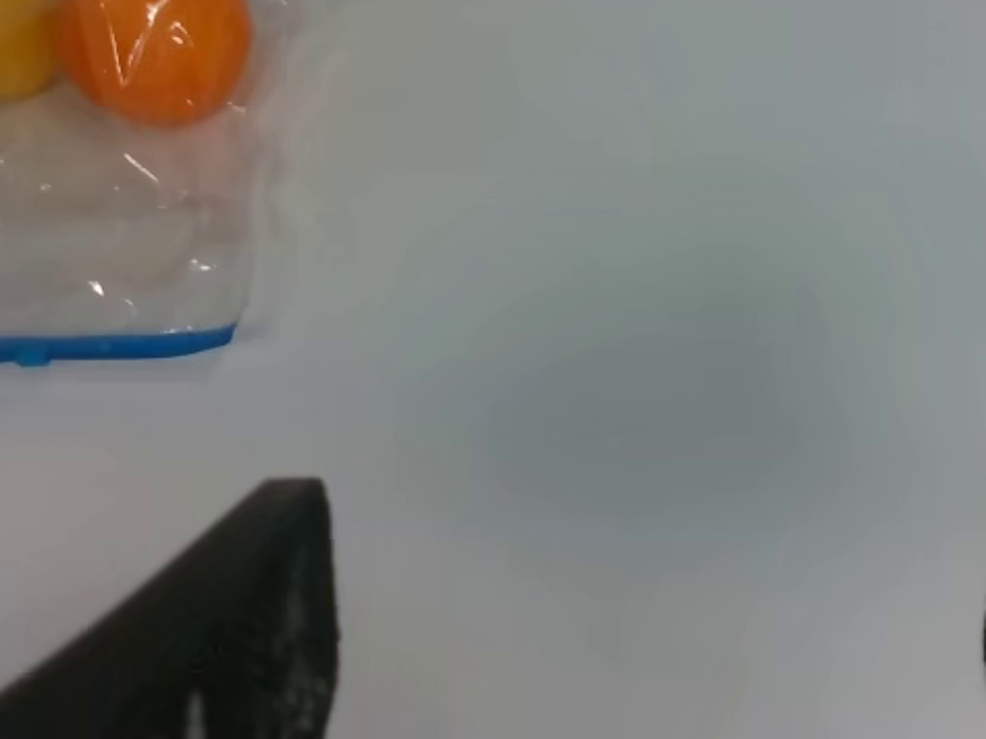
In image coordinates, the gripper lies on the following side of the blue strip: right.
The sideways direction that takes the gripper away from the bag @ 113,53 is right.
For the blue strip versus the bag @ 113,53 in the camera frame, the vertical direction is down.
